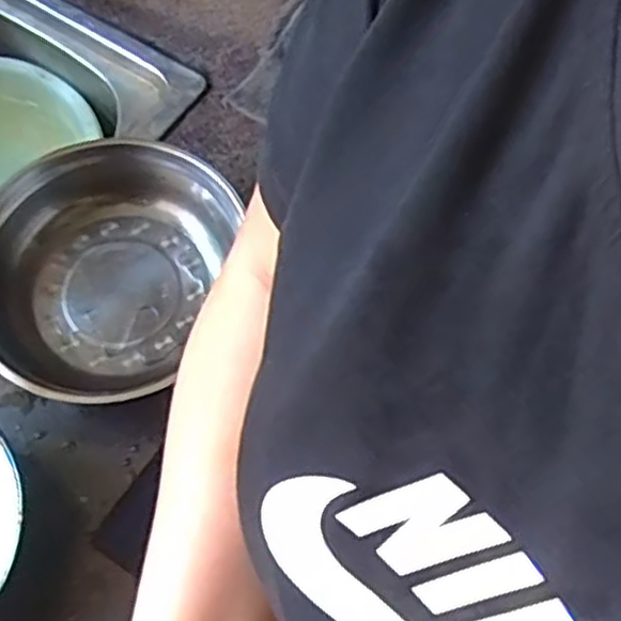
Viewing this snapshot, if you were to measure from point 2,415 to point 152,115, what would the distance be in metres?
0.31

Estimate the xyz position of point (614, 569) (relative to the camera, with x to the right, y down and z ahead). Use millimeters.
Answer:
(69, 59, 185)

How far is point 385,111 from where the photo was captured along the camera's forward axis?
21.9 cm

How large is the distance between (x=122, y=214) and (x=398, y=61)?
48.5 centimetres

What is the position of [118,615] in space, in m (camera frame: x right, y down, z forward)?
(-0.135, 0.212, 0.542)

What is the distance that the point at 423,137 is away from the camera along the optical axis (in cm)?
20.8

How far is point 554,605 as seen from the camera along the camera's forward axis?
20.3 cm

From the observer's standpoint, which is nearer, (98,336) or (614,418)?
(614,418)

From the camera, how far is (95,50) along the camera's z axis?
2.451ft

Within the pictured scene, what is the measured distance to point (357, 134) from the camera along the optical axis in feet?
0.75

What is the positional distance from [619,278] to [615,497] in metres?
0.05

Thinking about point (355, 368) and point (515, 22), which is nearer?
point (515, 22)

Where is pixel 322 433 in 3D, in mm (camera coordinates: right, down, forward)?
(3, 36, 233)

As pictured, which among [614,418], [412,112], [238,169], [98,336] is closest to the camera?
[614,418]

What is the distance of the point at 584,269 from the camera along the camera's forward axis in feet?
0.59

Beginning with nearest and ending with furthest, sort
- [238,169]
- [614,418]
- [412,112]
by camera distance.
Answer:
1. [614,418]
2. [412,112]
3. [238,169]

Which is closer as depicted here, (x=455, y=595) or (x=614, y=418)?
(x=614, y=418)

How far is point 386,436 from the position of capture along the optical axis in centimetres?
22.4

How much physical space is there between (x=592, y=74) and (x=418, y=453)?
10.9cm

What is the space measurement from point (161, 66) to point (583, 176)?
0.62m

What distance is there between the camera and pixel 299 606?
247 mm

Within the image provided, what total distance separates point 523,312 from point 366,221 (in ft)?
0.17

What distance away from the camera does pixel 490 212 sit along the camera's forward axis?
0.20m
